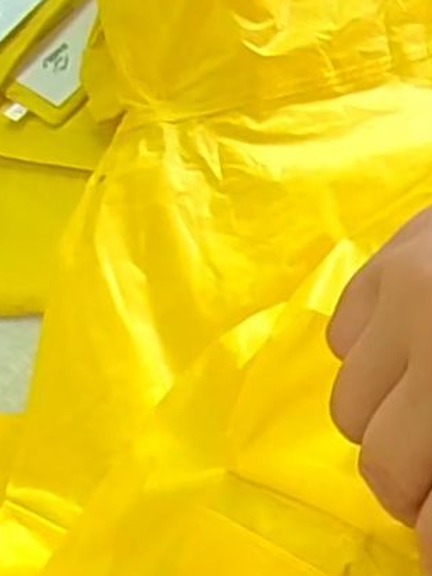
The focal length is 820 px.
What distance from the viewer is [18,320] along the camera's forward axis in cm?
48.0

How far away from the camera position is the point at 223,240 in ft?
1.443

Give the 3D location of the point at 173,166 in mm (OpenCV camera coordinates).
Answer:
(-23, -67, 452)

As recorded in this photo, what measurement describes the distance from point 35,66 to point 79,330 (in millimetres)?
221

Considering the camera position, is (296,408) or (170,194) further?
(170,194)

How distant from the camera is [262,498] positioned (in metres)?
0.275

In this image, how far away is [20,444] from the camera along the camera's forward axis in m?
0.420

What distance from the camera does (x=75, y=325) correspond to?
0.424 metres

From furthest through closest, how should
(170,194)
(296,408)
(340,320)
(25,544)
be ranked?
(170,194) > (25,544) > (296,408) > (340,320)

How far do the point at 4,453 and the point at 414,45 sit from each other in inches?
13.15

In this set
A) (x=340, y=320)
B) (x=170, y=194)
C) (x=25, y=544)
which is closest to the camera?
(x=340, y=320)

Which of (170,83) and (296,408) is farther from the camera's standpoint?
(170,83)

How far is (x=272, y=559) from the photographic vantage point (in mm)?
263

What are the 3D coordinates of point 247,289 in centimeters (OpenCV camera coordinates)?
(1.7, 0.0, 42.7)

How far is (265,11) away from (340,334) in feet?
0.986

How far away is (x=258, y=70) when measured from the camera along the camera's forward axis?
46.6 cm

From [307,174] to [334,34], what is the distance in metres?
0.098

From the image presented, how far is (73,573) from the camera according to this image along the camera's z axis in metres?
0.335

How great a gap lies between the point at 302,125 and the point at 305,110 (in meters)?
0.012

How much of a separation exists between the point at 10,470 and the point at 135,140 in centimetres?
18.1

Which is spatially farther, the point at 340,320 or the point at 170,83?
the point at 170,83

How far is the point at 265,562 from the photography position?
0.870 feet

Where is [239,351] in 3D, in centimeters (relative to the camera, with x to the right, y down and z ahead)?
(1.0, 2.4, 33.0)
